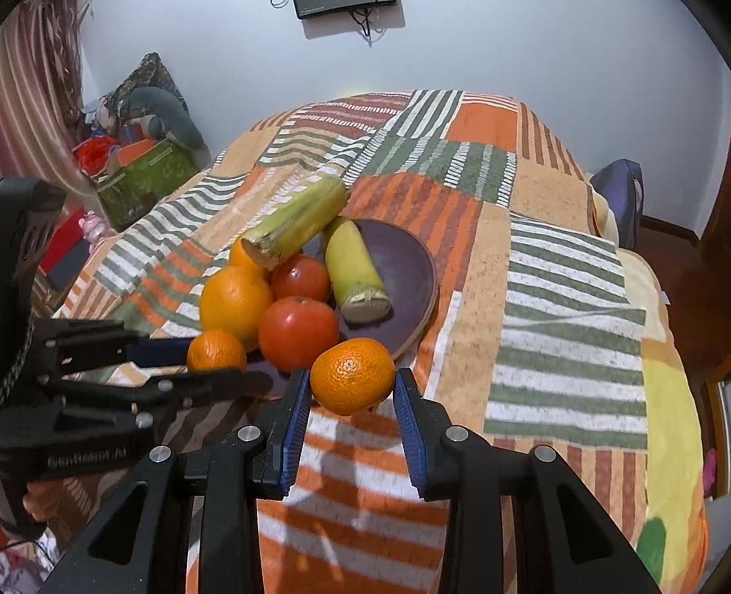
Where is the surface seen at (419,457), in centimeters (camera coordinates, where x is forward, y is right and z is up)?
(7.2, 1.5, -4.3)

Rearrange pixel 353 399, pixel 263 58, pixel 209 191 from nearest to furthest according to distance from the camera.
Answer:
pixel 353 399
pixel 209 191
pixel 263 58

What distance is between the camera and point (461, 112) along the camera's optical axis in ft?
1.498

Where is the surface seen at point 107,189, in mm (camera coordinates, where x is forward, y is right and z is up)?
(1051, -1333, 581)

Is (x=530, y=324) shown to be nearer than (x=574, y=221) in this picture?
Yes

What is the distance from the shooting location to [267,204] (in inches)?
15.00

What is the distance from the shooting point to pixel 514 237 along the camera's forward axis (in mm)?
251

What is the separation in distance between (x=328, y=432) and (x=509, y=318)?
0.143 m

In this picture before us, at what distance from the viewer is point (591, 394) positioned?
5.86 inches

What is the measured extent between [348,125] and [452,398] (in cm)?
47.2

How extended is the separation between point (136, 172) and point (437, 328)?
1.539m

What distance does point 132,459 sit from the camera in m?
0.066

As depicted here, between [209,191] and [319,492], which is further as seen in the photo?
[209,191]

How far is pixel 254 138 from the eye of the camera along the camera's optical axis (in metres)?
0.487

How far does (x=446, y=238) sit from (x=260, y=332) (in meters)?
0.183

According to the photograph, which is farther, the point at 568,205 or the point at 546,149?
the point at 546,149

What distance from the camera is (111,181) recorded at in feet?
3.328

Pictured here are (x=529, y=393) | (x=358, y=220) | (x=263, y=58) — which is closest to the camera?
(x=529, y=393)

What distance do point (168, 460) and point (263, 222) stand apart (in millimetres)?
165

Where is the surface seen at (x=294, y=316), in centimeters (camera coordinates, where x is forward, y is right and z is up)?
(17.2, -4.2, -1.2)

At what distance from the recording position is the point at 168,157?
1189 millimetres

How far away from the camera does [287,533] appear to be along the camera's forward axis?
0.381ft

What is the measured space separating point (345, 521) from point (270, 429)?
8.6cm
